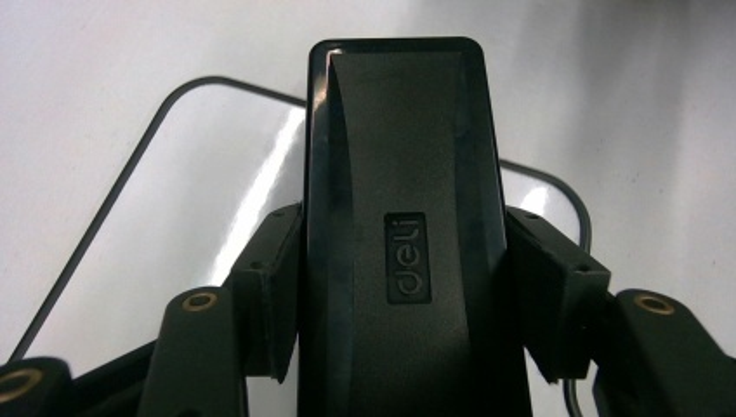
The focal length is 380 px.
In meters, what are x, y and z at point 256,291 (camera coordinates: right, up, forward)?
(-0.019, -0.014, 0.065)

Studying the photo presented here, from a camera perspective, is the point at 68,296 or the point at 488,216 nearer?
the point at 488,216

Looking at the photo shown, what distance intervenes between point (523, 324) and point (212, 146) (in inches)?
4.81

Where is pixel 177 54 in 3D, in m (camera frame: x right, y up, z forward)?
(-0.081, 0.065, 0.159)

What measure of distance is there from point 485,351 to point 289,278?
4.1 cm

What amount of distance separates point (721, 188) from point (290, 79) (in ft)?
0.576

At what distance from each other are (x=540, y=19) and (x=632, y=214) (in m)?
0.095

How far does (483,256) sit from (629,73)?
138mm

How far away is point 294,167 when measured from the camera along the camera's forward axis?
0.140 metres

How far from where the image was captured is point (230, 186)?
0.138 meters

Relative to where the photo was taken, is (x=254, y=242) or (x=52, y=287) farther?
(x=52, y=287)

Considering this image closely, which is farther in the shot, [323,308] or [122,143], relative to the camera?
[122,143]

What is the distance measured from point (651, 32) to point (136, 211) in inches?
9.00

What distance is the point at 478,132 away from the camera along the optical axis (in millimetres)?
88

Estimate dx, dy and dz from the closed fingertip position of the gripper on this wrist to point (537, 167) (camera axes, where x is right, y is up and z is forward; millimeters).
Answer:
(56, 23, 32)

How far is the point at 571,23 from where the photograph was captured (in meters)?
0.169

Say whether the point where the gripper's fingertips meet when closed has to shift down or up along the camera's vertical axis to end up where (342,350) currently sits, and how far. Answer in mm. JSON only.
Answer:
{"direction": "down", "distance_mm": 20}

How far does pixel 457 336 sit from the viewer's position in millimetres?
75

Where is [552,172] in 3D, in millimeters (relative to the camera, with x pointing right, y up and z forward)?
(71, 14, 145)

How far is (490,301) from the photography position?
0.078 metres

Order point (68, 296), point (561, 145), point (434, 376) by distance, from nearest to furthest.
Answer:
1. point (434, 376)
2. point (68, 296)
3. point (561, 145)

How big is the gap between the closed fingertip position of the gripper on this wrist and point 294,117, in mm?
67

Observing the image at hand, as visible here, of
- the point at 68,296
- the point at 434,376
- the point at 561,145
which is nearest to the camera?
the point at 434,376

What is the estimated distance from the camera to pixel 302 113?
0.148m

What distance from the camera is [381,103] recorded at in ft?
0.295

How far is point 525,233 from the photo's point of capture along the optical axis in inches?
3.12

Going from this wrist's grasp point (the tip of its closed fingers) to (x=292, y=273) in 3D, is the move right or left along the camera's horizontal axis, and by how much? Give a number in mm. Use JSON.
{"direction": "left", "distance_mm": 25}
